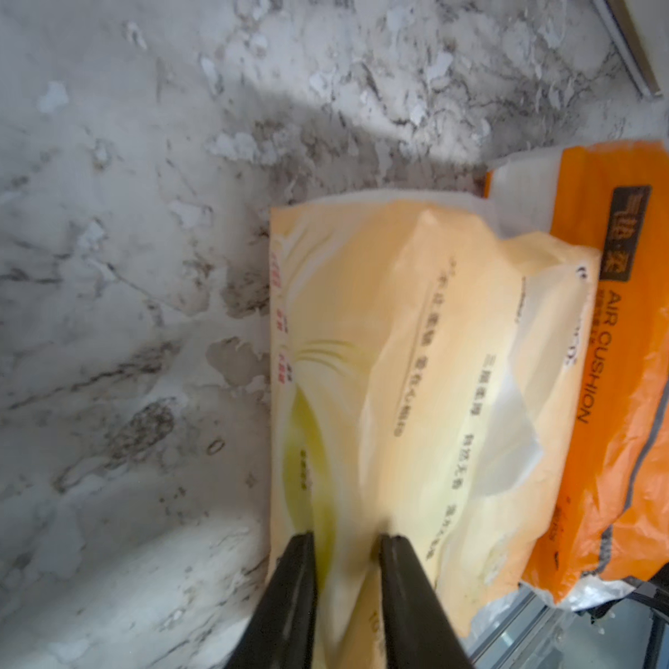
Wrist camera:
What side-to-side motion aligns the claw with the peach pack near [415, 375]?

13 millimetres right

How far should the fingers shift up or down, in the wrist frame, to be in line with the peach pack near [415, 375]?
a) 50 millimetres up
b) 50 millimetres down

a

